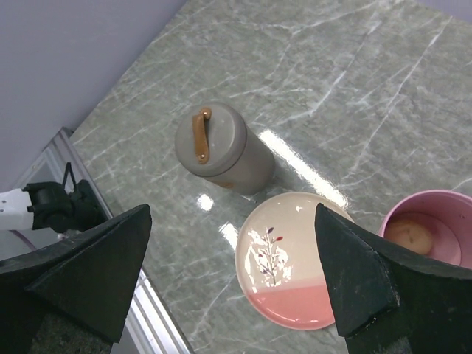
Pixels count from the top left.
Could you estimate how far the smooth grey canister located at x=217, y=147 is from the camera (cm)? 38.7 centimeters
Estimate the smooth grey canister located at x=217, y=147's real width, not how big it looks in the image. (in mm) 99 millimeters
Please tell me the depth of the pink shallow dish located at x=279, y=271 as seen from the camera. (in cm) 46.6 centimeters
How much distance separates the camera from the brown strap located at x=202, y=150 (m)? 0.388 meters
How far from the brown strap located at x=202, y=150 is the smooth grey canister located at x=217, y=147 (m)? 0.020 meters
